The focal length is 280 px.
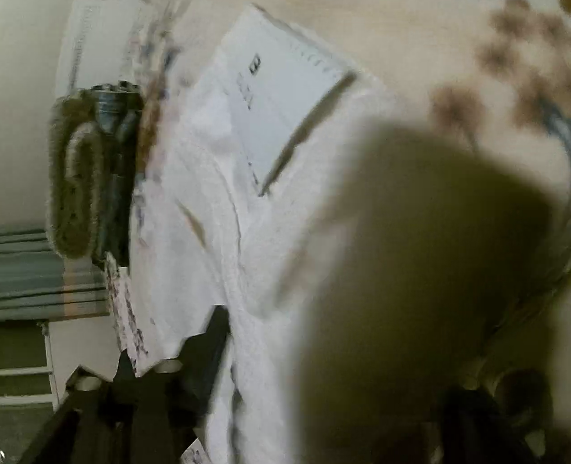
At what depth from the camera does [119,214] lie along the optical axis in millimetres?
489

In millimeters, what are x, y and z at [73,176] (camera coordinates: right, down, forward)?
(-376, -104, 382)

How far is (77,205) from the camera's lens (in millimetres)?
418

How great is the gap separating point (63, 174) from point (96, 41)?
1.52 metres

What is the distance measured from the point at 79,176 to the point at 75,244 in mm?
155

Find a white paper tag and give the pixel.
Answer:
(278, 107)

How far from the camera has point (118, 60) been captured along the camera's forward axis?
49.74 inches

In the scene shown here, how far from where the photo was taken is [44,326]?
1.34m

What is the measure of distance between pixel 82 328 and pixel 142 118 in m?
1.76

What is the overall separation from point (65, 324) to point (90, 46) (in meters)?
1.86

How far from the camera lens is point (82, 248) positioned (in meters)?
0.47

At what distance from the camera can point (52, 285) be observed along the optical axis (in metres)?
1.43

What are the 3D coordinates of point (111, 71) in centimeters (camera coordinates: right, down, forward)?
(-108.5, -103.7, 129.0)

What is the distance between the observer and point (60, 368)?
48.58 inches

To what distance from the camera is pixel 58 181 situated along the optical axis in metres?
0.36
